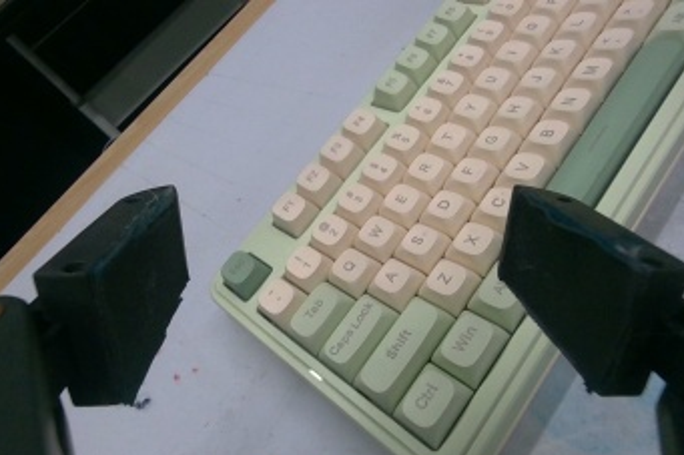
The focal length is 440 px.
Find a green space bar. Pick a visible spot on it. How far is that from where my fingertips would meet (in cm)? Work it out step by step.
Where the fingertips would meet: pixel (340, 222), depth ~ 10.8 cm
Green space bar: pixel (590, 165), depth ~ 16.2 cm
Ahead = object depth - fingertip depth = 16.2 - 10.8 = 5.4 cm
Right of the fingertips ~ 9.6 cm
Down from the fingertips ~ -2.4 cm
Straight-line distance = sqrt(ahead**2 + right**2 + down**2) = sqrt(5.4**2 + 9.6**2 + (-2.4)**2) = 11.3 cm
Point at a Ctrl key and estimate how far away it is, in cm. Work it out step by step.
Location: (438, 395)
Edges: (413, 433), (450, 378)
Apparent size = sqrt((450 - 413)**2 + (433 - 378)**2) = 66 px
Real size ~ 2.2 cm
Depth = focal length * real size / apparent size = 440 * 2.2 / 66 = 14.7 cm
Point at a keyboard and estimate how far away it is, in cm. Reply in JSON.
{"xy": [546, 95], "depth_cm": 19.0}
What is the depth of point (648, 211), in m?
0.171
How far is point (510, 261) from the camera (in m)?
0.099
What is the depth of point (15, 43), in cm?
128.6
